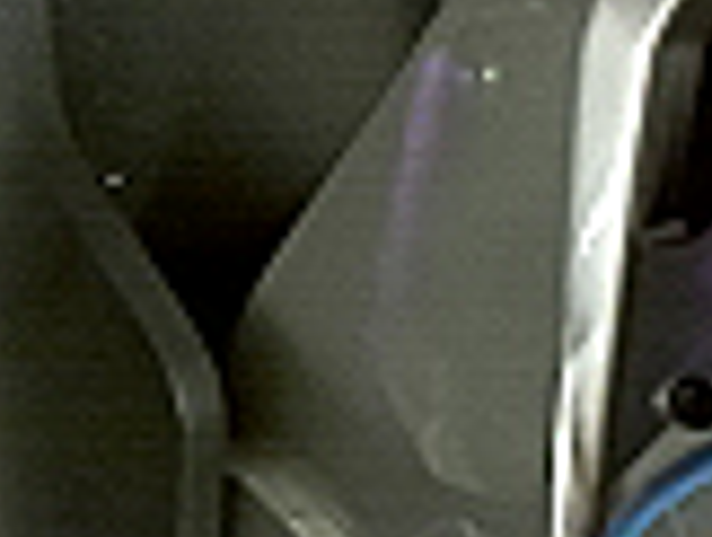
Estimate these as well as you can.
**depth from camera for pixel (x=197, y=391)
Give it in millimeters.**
Pixel (x=197, y=391) sits 139 millimeters from the camera.

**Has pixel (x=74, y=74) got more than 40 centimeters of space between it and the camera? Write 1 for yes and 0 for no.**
0

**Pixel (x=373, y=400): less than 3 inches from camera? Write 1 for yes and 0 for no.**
0

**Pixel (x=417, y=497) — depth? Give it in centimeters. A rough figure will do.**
Along the camera's viewing axis, pixel (x=417, y=497) is 14 centimeters out.

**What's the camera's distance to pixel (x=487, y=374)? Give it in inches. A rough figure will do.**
The depth of pixel (x=487, y=374) is 5 inches.

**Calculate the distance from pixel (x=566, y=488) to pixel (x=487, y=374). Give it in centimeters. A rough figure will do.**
A straight line from pixel (x=566, y=488) to pixel (x=487, y=374) would be 2 centimeters long.

